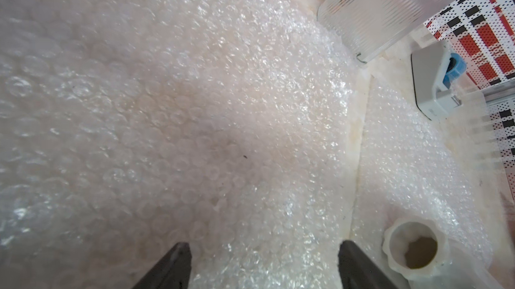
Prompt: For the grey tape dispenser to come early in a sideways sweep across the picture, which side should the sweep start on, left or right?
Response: right

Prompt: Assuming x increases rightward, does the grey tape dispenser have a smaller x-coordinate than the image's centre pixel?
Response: no

